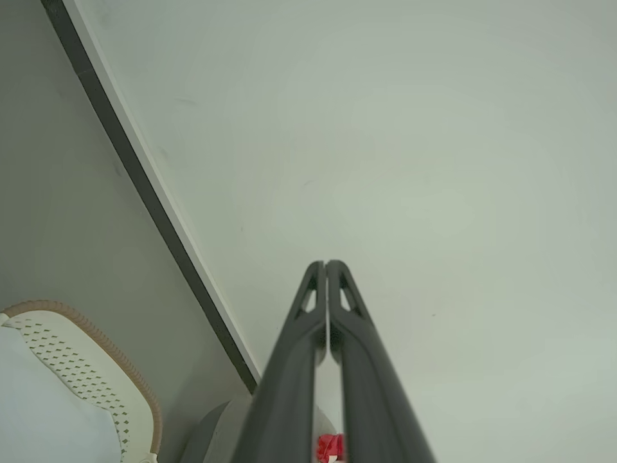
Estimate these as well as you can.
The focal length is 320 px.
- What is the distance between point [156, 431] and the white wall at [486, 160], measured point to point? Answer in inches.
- Around 29 inches, point to point.
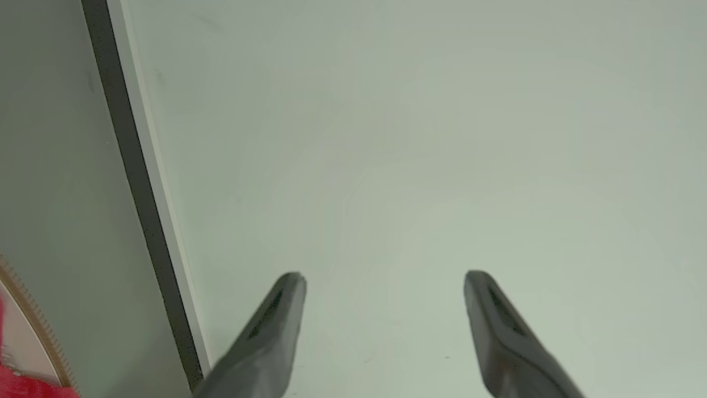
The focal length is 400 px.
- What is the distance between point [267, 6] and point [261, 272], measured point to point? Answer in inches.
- Around 18 inches, point to point.
